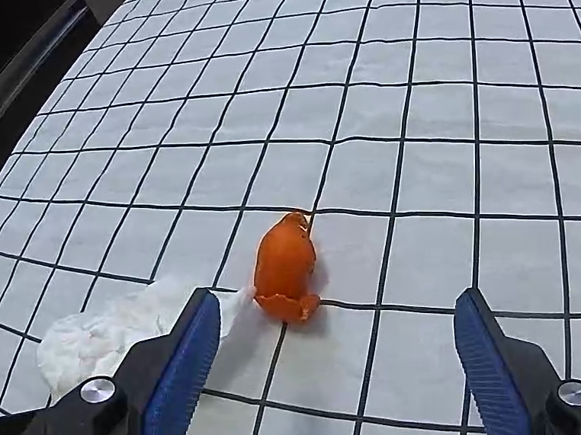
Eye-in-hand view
**Is the orange peel thinner than 4.9cm in width?**
Yes.

**For the orange peel, the stationary target, which direction must the crumpled white tissue be moved horizontally in the image?**
right

**Which way, up or down in the image, would the orange peel have to slide to end up at the crumpled white tissue?**
down

